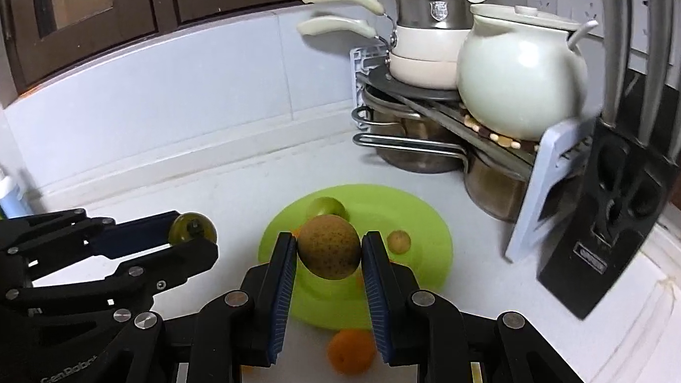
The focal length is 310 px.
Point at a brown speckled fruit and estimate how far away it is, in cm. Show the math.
Location: (328, 243)
Endpoints: (329, 214), (329, 279)
Size in pixels = 279 - 214 = 65 px
Real size ≈ 2.6 cm
Depth = focal length * real size / size in pixels = 310 * 2.6 / 65 = 12.4 cm
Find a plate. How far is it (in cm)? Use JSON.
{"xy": [325, 304], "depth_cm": 28.2}
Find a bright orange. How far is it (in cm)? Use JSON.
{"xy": [350, 351], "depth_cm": 21.3}
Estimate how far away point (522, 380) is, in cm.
4.3
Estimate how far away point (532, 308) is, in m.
0.242
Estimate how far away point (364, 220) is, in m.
0.389
